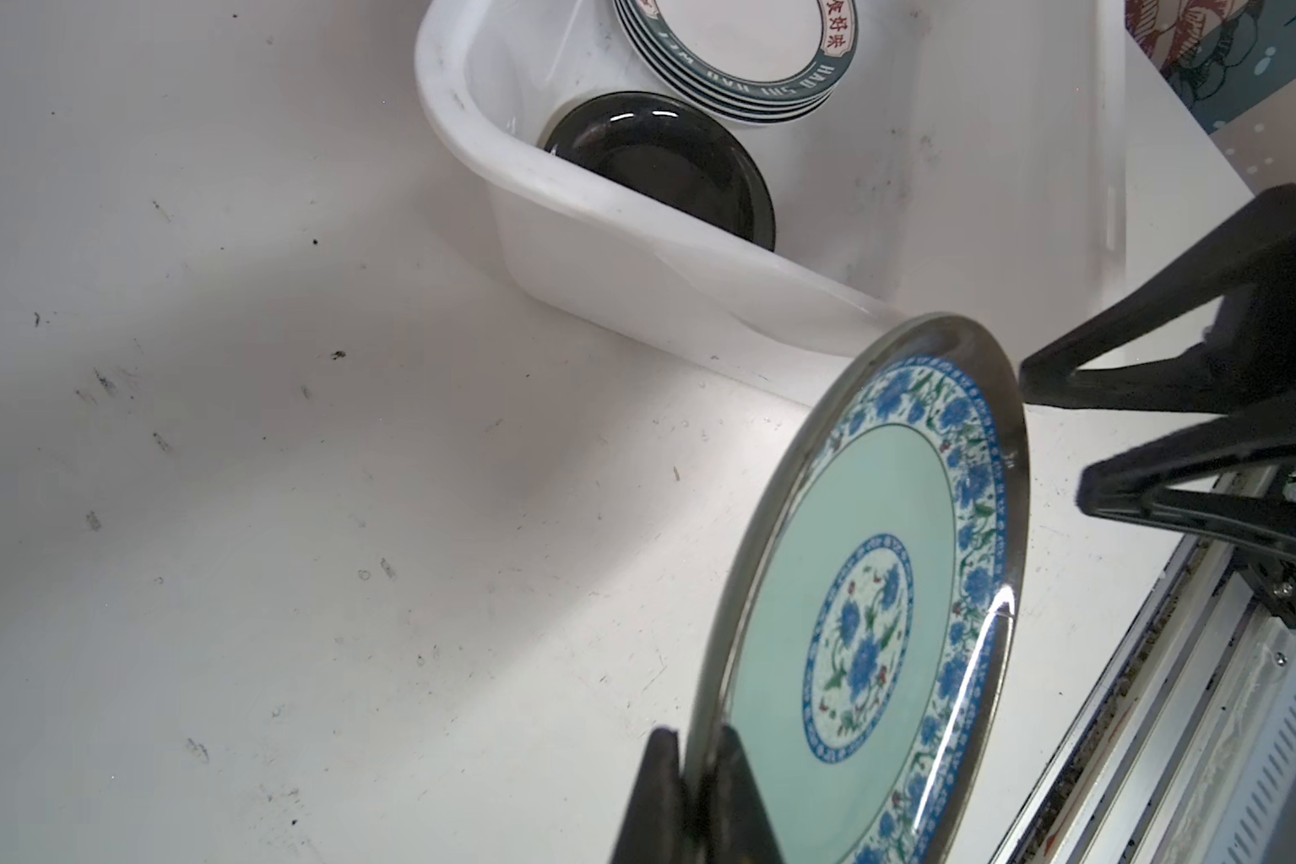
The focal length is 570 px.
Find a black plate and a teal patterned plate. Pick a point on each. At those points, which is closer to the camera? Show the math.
Black plate: pixel (640, 138), depth ≈ 36.4 cm
Teal patterned plate: pixel (871, 599), depth ≈ 14.0 cm
Depths: 14.0 < 36.4
Closer: teal patterned plate
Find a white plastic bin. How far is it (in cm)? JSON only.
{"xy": [944, 183], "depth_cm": 41.5}
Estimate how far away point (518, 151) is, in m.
0.20
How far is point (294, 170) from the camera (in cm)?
32.0
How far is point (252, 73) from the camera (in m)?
0.33
